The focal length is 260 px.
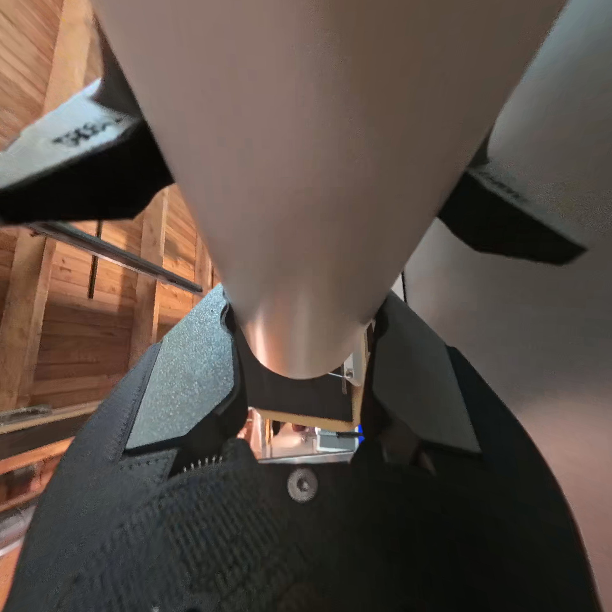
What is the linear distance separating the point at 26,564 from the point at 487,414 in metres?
0.099

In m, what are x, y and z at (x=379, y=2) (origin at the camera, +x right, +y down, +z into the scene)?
(0.007, -0.030, 0.026)

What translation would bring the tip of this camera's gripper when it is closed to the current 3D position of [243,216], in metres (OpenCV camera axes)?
(-0.012, -0.003, -0.103)

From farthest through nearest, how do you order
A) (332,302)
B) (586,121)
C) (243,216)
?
(586,121)
(332,302)
(243,216)

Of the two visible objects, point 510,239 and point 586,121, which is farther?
point 586,121

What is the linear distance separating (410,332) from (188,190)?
3.24 inches

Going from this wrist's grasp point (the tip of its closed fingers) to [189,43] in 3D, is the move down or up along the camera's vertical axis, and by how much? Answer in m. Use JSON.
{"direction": "up", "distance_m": 0.017}

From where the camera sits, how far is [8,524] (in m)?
1.393

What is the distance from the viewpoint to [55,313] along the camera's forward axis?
2361mm

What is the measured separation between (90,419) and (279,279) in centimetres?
6.0

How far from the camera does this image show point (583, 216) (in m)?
0.103

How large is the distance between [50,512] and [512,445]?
9.8 cm

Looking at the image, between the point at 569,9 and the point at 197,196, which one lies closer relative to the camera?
the point at 197,196

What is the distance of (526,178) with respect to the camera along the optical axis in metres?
0.133

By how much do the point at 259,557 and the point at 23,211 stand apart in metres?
0.066

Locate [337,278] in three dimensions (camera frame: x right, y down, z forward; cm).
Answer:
(0.8, -0.7, 6.3)

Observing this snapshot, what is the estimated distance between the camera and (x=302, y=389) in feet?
1.318

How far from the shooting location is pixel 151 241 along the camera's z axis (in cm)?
343.4

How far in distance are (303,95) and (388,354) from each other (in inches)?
2.91

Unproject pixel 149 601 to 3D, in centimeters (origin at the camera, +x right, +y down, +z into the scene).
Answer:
(-2.3, 4.3, 3.7)

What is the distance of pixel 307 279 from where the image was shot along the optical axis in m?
0.062

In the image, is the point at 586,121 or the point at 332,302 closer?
the point at 332,302

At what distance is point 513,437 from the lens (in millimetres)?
62

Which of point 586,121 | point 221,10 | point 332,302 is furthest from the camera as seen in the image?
point 586,121

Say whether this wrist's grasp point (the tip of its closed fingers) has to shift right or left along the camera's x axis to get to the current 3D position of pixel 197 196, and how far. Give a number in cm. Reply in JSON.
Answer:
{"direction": "left", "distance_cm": 2.2}

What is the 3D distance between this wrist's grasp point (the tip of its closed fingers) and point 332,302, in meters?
0.082

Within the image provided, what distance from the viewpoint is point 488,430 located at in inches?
2.49
